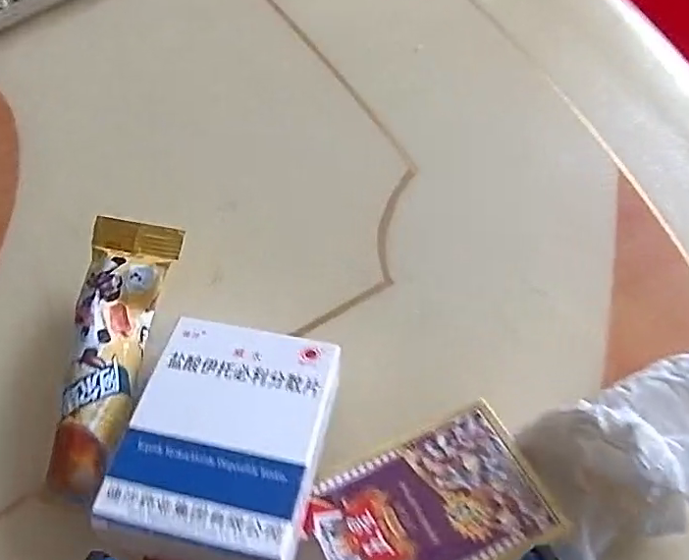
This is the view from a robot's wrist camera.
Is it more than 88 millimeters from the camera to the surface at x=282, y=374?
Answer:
yes
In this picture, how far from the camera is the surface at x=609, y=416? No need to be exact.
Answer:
about 180 millimeters
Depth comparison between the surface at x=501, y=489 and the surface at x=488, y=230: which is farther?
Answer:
the surface at x=488, y=230
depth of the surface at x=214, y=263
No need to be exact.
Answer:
about 249 millimeters
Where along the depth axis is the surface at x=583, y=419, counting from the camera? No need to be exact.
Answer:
about 185 millimeters
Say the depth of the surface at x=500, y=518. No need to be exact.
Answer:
about 181 millimeters
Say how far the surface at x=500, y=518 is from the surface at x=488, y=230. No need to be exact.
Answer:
about 131 millimeters
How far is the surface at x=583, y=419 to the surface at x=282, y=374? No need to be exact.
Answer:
about 102 millimeters
